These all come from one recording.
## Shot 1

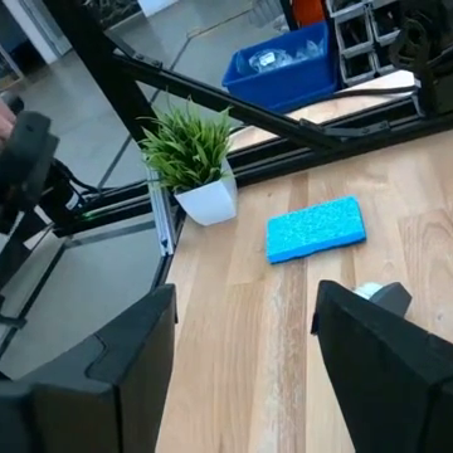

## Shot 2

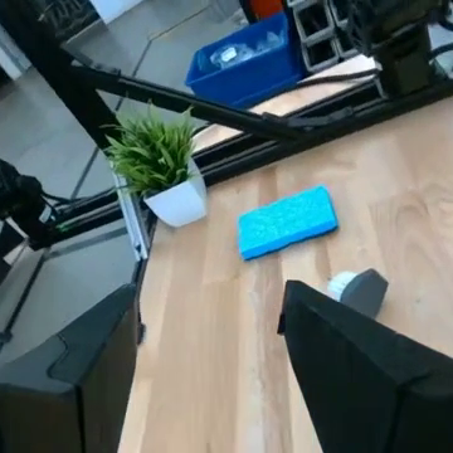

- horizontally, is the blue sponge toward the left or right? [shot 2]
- Right
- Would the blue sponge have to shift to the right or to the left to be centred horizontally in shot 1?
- Left
